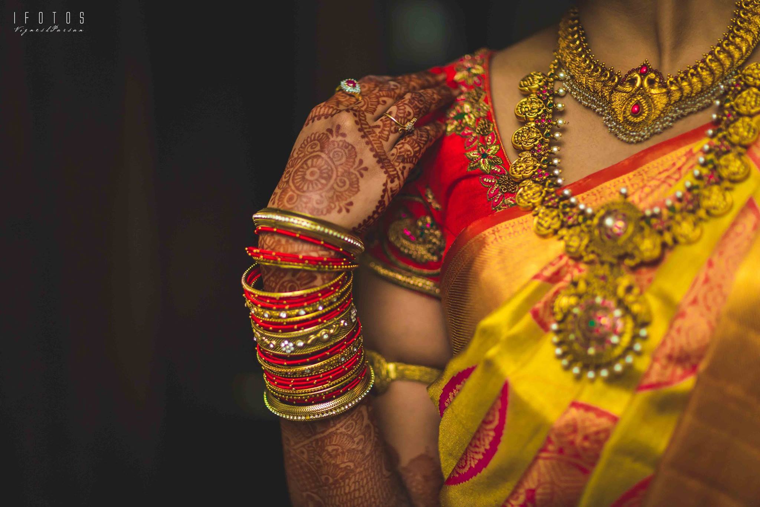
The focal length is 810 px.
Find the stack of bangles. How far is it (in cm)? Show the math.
Location: (308, 322)
Edge pixels: (295, 213), (319, 418)
Span in pixels = sqrt((319 - 295)**2 + (418 - 213)**2) = 206 px
Real span ~ 13.0 cm
Depth = focal length * real span / span in pixels = 810 * 13.0 / 206 = 51.1 cm
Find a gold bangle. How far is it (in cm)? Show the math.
Location: (310, 227)
Edge pixels: (256, 212), (363, 244)
Span in pixels = sqrt((363 - 256)**2 + (244 - 212)**2) = 112 px
Real span ~ 6.9 cm
Depth = focal length * real span / span in pixels = 810 * 6.9 / 112 = 49.9 cm
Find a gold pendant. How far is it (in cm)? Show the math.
Location: (599, 321)
Edge pixels: (586, 376), (613, 265)
Span in pixels = sqrt((613 - 586)**2 + (376 - 265)**2) = 114 px
Real span ~ 6.3 cm
Depth = focal length * real span / span in pixels = 810 * 6.3 / 114 = 44.8 cm
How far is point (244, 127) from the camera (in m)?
0.704
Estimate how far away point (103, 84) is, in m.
0.630
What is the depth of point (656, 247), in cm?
44.3
